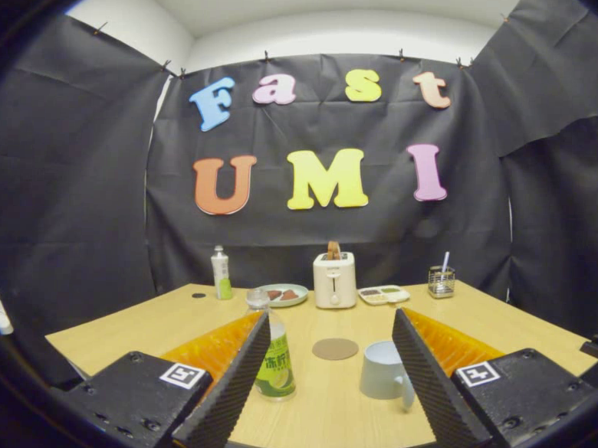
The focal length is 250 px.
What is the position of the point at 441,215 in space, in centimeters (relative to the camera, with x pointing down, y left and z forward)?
(-3.9, -60.4, 93.2)

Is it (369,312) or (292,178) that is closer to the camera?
(369,312)

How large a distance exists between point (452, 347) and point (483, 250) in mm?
1107

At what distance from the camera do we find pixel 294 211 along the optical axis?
101.2cm

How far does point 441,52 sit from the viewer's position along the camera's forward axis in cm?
97.5

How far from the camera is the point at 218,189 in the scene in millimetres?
1058

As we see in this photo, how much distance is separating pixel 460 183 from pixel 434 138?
267mm

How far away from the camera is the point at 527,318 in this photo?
353 mm

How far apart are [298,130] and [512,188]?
1059 millimetres

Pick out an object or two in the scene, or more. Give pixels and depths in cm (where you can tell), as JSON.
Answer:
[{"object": "small tray", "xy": [382, 295], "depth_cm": 73.2}, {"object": "round brown coaster", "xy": [336, 349], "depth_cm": 42.8}, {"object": "white toaster", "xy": [334, 280], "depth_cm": 67.5}, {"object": "wooden table", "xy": [326, 412]}, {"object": "pale grey cup", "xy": [384, 369], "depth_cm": 25.4}, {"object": "wire pen holder", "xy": [441, 281]}]

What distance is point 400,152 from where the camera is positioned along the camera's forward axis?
973 millimetres

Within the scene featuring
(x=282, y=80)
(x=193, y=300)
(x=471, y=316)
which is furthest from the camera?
(x=282, y=80)

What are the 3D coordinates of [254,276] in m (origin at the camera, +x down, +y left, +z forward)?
(0.252, 0.188, 1.005)

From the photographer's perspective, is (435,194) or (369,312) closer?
(369,312)

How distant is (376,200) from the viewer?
0.972 m

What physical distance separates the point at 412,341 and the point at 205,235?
1052 millimetres

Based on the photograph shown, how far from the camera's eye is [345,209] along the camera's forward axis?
3.239 ft

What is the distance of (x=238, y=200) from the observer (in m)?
1.044
